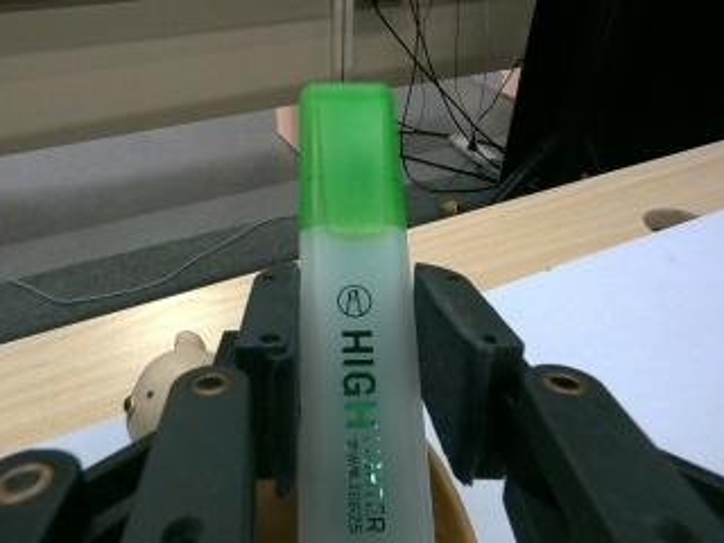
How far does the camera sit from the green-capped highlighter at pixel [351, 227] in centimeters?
9.6 cm
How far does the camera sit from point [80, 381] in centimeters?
25.0 cm
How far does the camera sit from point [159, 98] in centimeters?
132.6 cm
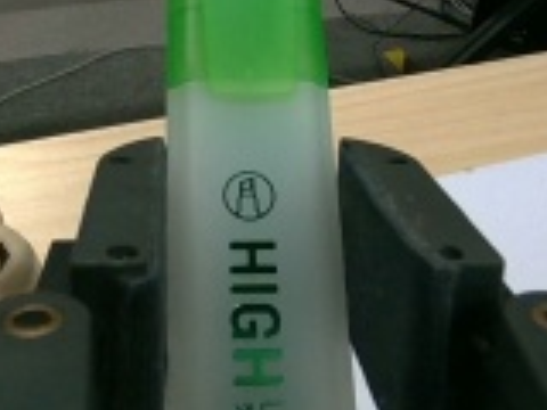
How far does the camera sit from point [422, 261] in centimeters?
7.7 cm
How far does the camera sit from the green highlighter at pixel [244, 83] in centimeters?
9.5 cm
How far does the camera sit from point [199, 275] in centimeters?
8.8 cm
